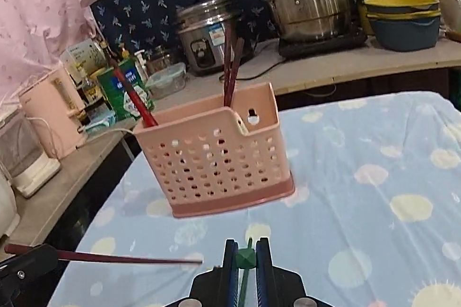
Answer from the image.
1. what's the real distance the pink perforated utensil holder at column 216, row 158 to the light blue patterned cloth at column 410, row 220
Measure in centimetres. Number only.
24.7
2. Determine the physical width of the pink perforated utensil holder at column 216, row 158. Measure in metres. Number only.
0.177
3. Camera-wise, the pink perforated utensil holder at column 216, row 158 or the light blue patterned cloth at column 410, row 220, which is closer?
light blue patterned cloth
